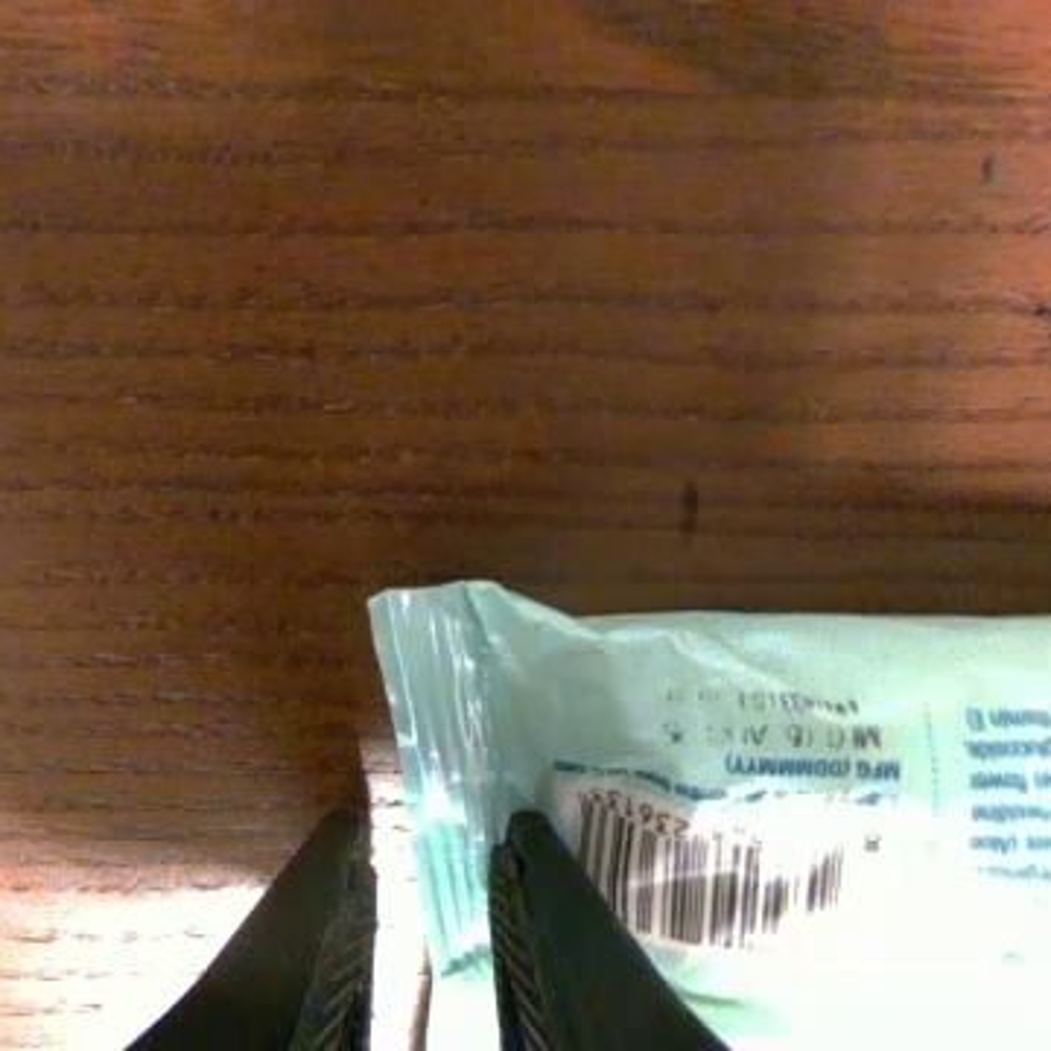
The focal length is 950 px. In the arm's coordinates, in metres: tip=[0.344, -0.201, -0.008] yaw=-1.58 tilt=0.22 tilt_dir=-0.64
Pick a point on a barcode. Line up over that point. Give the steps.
Barcode: at (742, 871)
Going straight down, the gripper lands at: (414, 862)
Gap right in the image: about 0.029 m
Gap up in the image: about 0.003 m
Image right, in the arm's axes = (cos(yaw), sin(yaw)) = (cos(-1.58), sin(-1.58)) = (-0.009, -1.000)
Image up, in the arm's axes = (-sin(yaw), cos(yaw)) = (1.000, -0.009)
Move = gap right * image right + gap up * image up = 0.029 * (-0.009, -1.000) + 0.003 * (1.000, -0.009) = (0.003, -0.029) m
Target = tip + move = (0.344, -0.201) + (0.003, -0.029) = (0.347, -0.230) m
Distance to move = sqrt(0.003^2 + (-0.029)^2) = 0.029 m
Already lined up (within 0.02 m)? 0.029 >= 0.02, so no
